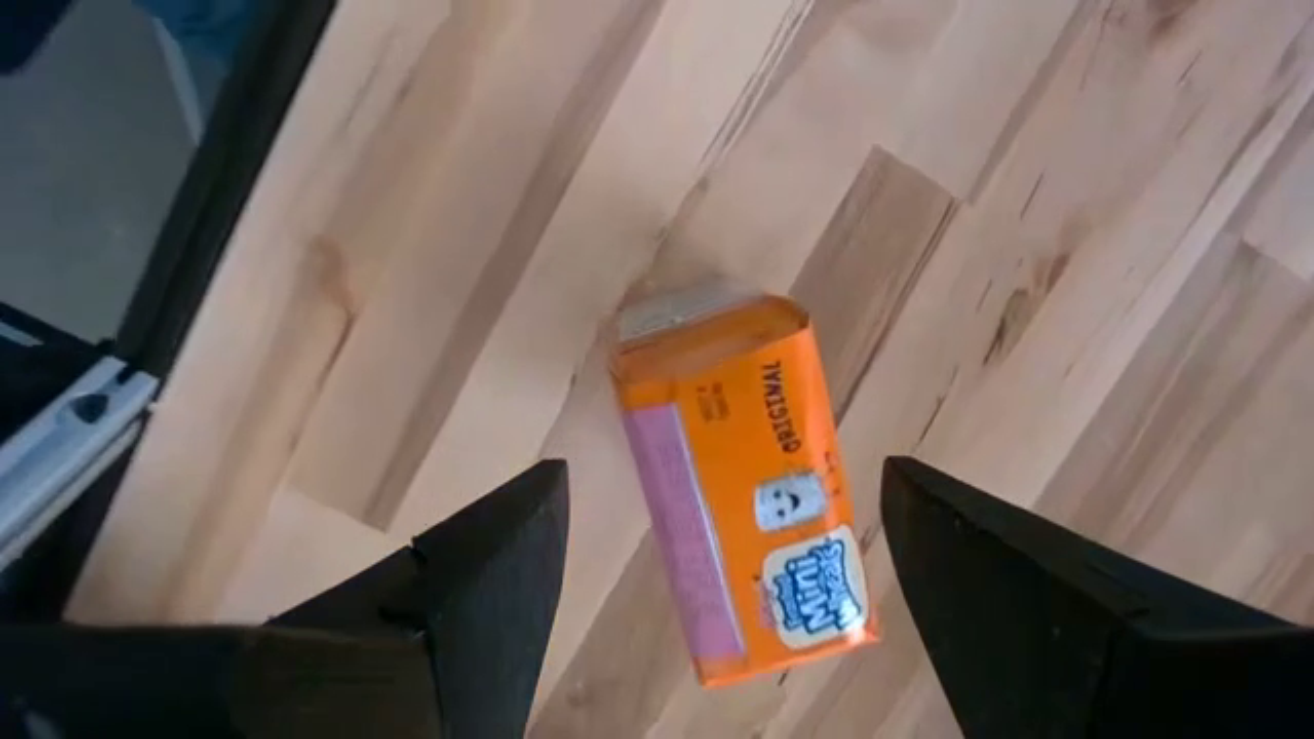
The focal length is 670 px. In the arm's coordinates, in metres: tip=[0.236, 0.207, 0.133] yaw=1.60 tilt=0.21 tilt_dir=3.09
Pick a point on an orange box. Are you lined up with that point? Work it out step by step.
Orange box: at (719, 378)
Spot straight below the gripper: (724, 456)
Offset right in the picture ≈ -0.001 m
Offset up in the picture ≈ 0.015 m
Picture right, in the arm's axes = (cos(yaw), sin(yaw)) = (cos(1.60), sin(1.60)) = (-0.029, 1.000)
Picture up, in the arm's axes = (-sin(yaw), cos(yaw)) = (-1.000, -0.029)
Move = offset right × picture right + offset up × picture up = -0.001 × (-0.029, 1.000) + 0.015 × (-1.000, -0.029) = (-0.015, -0.001) m
New position = tip + move = (0.236, 0.207) + (-0.015, -0.001) = (0.221, 0.206) m
Length of the move = √((-0.015)² + (-0.001)²) = 0.015 m
Lined up (within 0.02 m)? 0.015 < 0.02, so yes
